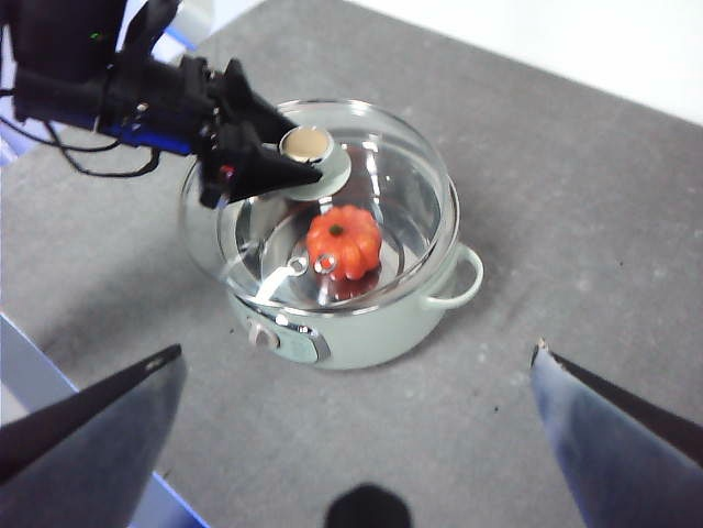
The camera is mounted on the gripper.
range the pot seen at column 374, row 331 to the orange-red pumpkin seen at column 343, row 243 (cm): 10
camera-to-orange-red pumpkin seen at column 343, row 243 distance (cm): 49
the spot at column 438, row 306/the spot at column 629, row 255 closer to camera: spot at column 438, row 306
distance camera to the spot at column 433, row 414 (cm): 50
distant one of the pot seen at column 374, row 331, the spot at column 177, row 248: spot at column 177, row 248
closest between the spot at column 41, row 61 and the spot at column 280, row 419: spot at column 41, row 61
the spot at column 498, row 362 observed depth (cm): 53
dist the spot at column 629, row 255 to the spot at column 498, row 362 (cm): 22
